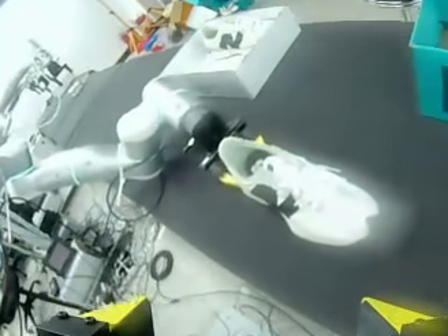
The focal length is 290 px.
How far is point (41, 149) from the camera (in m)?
3.155
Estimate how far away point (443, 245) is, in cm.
35.5
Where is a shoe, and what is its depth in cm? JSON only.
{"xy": [325, 209], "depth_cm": 40.3}
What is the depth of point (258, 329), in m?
1.134
